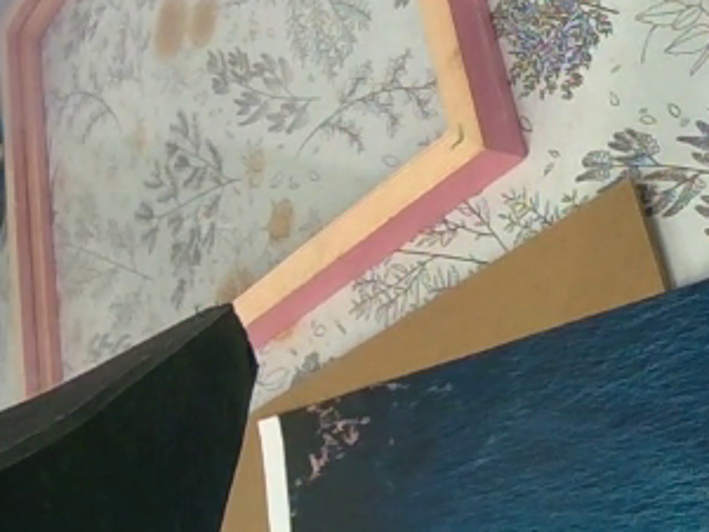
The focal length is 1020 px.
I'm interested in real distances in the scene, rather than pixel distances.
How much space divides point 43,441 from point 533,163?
0.26 meters

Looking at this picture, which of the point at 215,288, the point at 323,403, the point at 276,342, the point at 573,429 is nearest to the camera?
the point at 573,429

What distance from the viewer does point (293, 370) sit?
453mm

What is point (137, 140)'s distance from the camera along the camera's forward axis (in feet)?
2.00

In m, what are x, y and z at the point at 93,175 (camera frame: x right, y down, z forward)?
(-0.155, -0.057, 0.658)

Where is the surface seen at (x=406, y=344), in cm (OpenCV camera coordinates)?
(2.1, 2.9, 38.5)

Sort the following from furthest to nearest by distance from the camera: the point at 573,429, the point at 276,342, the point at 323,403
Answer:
the point at 276,342, the point at 323,403, the point at 573,429

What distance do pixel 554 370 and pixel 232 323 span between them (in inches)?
7.50

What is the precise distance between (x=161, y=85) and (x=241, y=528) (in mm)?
252

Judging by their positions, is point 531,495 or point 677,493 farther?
point 531,495

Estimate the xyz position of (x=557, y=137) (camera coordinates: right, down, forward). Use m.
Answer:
(0.067, -0.042, 0.330)

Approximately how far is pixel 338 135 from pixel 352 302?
0.236 ft

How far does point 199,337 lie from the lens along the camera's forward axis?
13.5 cm

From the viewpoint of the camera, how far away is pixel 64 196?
2.278ft

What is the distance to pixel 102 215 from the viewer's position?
2.110 feet

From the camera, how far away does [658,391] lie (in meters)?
0.28

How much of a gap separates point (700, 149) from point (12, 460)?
232 millimetres

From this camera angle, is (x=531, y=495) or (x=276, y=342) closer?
(x=531, y=495)

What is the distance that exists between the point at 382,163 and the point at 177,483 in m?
0.29

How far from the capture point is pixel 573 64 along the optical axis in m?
0.33

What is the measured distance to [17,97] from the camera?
746 mm

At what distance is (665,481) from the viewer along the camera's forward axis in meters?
0.28
